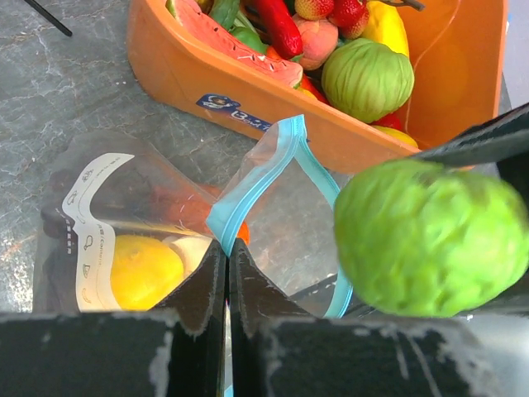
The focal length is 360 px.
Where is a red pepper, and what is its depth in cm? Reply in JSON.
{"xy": [284, 33], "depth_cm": 37.1}
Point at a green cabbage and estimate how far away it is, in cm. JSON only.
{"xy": [367, 72], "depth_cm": 36.2}
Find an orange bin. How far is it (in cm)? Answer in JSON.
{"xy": [187, 74], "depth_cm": 27.9}
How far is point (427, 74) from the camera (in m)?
0.461
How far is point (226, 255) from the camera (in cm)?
12.6
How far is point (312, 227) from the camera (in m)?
0.466
